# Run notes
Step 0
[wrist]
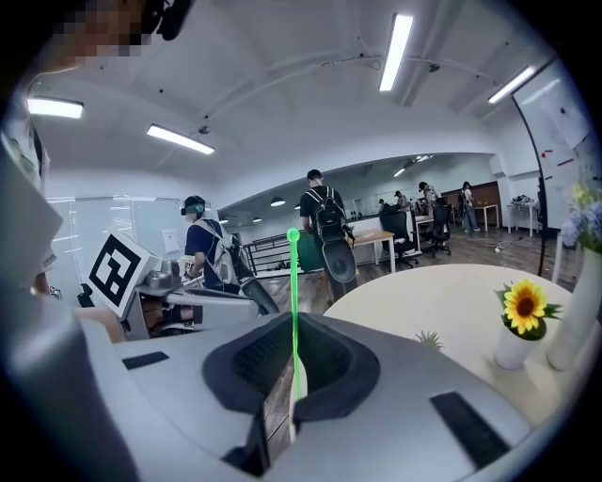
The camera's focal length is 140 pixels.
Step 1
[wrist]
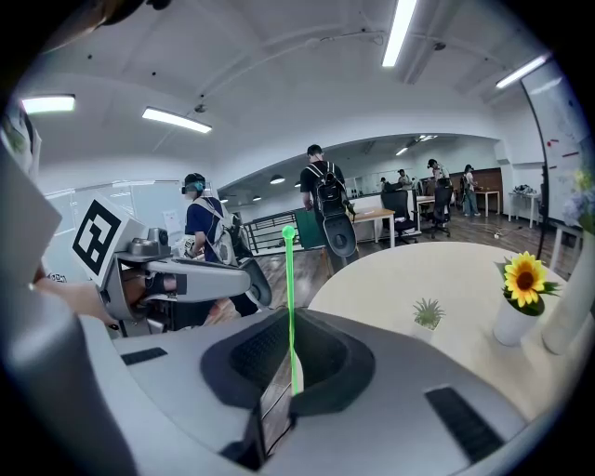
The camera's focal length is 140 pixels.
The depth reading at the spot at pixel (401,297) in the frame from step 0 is 0.5 m.
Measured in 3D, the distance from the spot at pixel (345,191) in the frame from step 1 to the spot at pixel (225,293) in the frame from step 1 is 1.5 m.
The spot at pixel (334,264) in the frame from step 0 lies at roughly 1.4 m from the camera.
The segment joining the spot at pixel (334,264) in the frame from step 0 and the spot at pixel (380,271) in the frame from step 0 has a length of 1.4 m.
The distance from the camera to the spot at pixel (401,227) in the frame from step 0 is 2.2 m.
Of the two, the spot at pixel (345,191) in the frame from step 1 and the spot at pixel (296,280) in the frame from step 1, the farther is the spot at pixel (296,280) in the frame from step 1.
